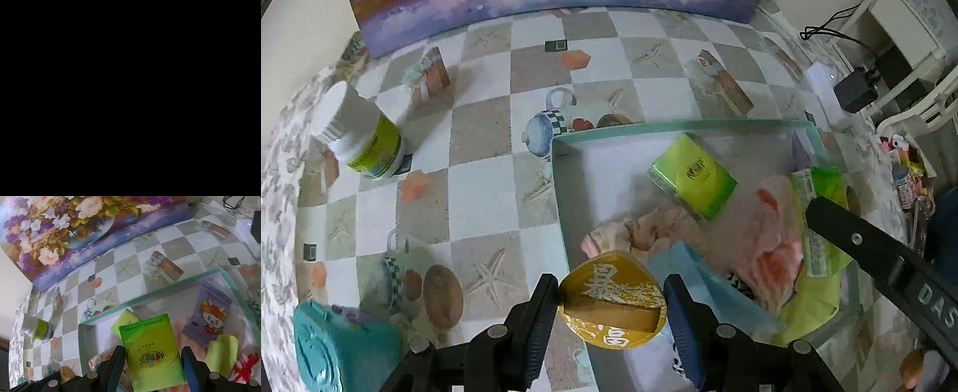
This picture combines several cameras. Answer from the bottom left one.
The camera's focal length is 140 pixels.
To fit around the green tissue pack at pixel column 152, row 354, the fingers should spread 4.4 centimetres.
